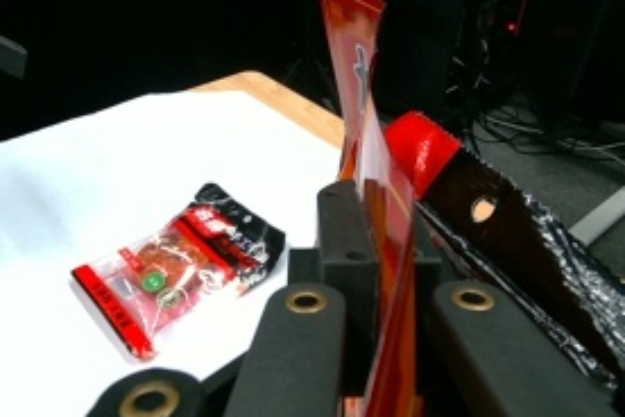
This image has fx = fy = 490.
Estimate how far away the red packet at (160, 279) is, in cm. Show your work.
Actual span ≈ 14.9 cm
Edges: (107, 316), (254, 215)
Span in the image = √((254 − 107)² + (316 − 215)²) = 178 px
Depth = focal length × actual span / span in the image = 490 × 14.9 / 178 = 41.0 cm
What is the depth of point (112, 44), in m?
1.320
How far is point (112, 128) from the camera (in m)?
0.590
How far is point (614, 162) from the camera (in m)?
1.812
